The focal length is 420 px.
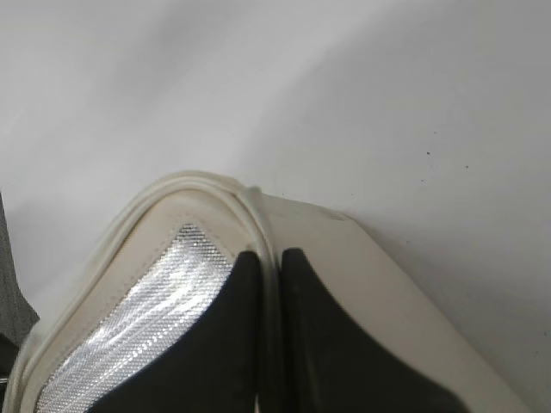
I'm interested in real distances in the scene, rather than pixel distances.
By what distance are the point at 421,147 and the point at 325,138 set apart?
0.184 ft

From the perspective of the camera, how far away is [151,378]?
6.3 cm

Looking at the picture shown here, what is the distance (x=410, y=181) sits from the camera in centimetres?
22.2

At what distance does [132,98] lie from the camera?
0.35m

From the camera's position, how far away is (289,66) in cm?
27.5

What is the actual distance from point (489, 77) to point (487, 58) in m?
0.01

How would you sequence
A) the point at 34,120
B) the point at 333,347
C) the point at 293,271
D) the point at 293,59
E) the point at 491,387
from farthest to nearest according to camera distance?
the point at 34,120, the point at 293,59, the point at 491,387, the point at 293,271, the point at 333,347

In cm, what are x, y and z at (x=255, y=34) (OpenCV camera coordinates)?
(-1.5, -10.8, 29.4)

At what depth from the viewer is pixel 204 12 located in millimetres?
323

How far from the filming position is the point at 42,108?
410mm

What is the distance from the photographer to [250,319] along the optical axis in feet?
0.27

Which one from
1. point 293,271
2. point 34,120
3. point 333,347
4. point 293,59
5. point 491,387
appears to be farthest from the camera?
point 34,120

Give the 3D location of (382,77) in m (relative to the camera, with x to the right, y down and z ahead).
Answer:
(0.060, -0.064, 0.241)

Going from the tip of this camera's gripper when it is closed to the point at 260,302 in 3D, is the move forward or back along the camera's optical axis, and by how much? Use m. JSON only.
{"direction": "back", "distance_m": 0.026}

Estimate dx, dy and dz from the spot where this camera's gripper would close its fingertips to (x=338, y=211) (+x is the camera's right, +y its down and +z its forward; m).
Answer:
(0.036, -0.014, 0.117)

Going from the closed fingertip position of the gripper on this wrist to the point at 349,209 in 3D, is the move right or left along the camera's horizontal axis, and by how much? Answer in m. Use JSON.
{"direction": "right", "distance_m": 0.041}

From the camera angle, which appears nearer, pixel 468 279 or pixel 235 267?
pixel 235 267

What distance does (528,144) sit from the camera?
0.653 feet

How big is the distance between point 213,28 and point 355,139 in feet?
0.49

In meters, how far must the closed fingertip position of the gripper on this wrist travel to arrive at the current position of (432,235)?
0.12

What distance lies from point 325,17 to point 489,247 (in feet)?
0.55

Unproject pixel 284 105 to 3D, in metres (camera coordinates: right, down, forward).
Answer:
(0.005, -0.055, 0.271)

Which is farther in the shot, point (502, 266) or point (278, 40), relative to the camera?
point (278, 40)

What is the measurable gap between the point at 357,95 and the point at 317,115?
1.05 inches

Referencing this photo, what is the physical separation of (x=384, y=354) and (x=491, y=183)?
0.16m

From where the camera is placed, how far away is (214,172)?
287 mm
